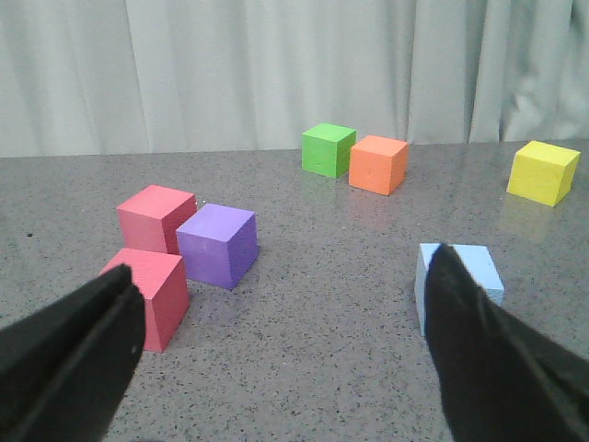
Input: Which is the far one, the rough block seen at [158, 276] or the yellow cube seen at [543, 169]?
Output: The yellow cube
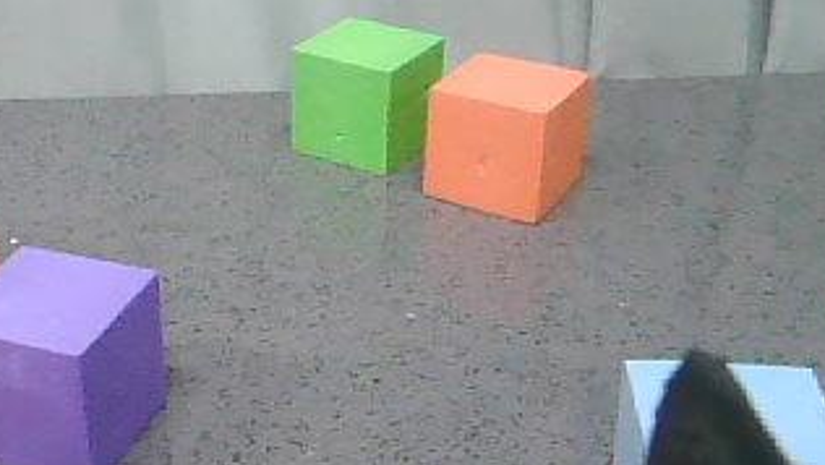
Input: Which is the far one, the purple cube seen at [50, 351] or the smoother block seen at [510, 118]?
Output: The smoother block
